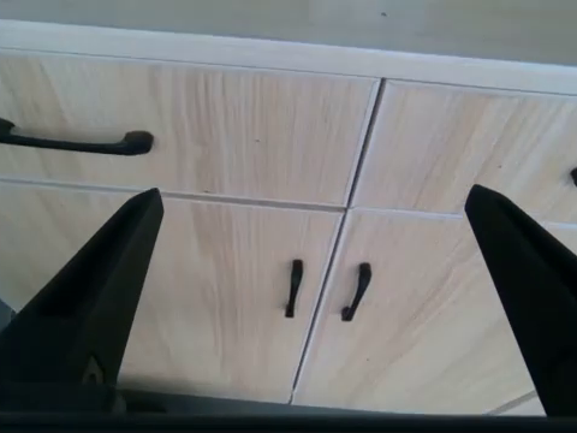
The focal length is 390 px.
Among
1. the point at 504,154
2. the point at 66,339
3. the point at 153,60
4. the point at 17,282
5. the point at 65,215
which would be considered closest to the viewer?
the point at 66,339

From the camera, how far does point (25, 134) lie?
266 mm

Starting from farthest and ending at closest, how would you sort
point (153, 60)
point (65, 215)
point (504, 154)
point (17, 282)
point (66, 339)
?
1. point (17, 282)
2. point (65, 215)
3. point (504, 154)
4. point (153, 60)
5. point (66, 339)

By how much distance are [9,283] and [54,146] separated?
333 millimetres

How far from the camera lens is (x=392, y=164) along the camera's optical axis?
0.284m

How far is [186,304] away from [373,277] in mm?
256

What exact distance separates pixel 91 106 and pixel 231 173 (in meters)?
0.102

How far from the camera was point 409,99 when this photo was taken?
0.233 m

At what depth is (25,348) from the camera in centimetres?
6.7

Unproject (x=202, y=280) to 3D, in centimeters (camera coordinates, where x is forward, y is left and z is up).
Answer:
(46.9, 10.2, -7.7)

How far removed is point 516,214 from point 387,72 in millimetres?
143

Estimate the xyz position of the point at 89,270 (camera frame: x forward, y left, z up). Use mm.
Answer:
(88, 45, -12)

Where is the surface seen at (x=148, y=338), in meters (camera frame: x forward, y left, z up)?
(0.667, 0.238, -0.208)

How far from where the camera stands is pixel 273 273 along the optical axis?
446 millimetres

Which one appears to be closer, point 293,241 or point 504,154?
point 504,154

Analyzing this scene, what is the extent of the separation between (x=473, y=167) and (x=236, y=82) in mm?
180

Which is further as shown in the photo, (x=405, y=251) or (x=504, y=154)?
(x=405, y=251)

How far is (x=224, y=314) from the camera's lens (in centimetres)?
56.4

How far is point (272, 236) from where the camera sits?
1.234ft

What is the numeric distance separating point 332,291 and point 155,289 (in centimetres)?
22.2

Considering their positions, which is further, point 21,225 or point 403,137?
point 21,225

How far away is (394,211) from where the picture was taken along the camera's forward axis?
0.335m

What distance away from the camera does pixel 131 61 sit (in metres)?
0.217
